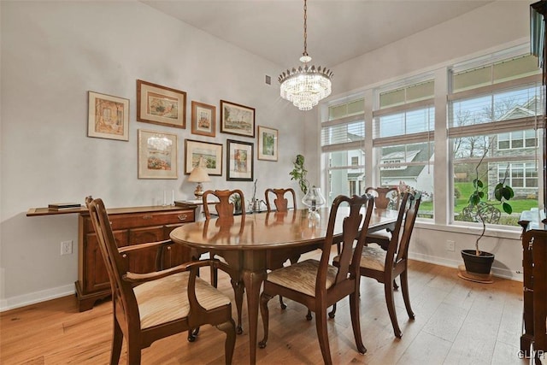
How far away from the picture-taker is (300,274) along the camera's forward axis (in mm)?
1729

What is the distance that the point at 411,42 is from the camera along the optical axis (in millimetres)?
3920

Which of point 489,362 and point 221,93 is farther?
point 221,93

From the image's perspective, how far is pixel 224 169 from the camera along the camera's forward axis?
158 inches

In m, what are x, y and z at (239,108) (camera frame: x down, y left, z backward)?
(-1.24, 0.57, -4.21)

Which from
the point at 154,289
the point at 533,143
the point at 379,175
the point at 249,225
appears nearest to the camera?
the point at 154,289

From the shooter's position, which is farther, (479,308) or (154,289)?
(479,308)

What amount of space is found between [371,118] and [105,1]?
4.07 metres

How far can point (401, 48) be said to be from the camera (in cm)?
403

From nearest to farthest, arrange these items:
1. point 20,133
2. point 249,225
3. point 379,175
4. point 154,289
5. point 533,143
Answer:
point 154,289 → point 249,225 → point 20,133 → point 533,143 → point 379,175

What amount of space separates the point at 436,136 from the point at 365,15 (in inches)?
77.8

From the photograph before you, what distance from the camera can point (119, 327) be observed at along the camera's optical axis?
4.55ft

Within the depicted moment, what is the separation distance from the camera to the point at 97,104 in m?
2.80

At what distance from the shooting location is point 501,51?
10.4 feet

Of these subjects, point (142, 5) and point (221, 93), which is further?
point (221, 93)

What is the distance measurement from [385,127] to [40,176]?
4.68 metres

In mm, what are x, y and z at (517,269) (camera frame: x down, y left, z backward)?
(1035, -2896, -2977)

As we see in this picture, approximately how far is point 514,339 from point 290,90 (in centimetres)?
291

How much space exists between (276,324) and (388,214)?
1.60m

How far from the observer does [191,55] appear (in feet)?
12.0

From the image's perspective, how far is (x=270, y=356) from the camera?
1.67 meters

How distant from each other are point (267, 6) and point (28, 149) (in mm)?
3116

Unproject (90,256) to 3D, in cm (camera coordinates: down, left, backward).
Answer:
(69, 171, -234)
